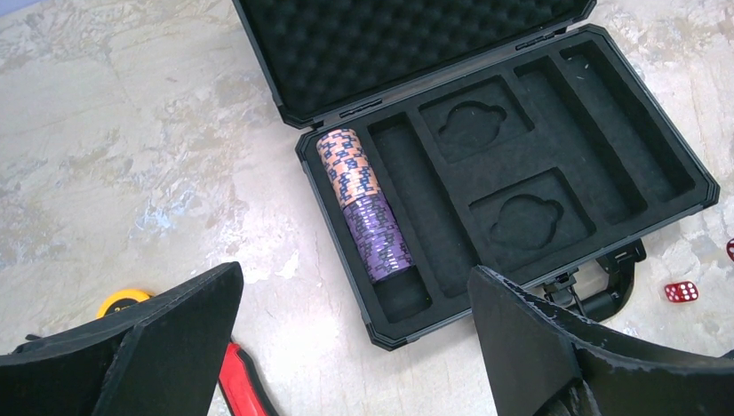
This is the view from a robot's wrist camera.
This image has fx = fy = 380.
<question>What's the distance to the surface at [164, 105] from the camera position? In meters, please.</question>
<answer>About 0.441 m</answer>
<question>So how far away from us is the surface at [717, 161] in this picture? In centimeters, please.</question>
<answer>About 39.1 cm</answer>
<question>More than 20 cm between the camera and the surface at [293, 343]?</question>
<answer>Yes</answer>
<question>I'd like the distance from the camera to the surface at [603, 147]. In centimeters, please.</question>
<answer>About 35.3 cm</answer>
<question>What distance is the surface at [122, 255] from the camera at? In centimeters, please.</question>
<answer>About 39.3 cm</answer>
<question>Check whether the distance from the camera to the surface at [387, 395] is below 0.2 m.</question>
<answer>No</answer>
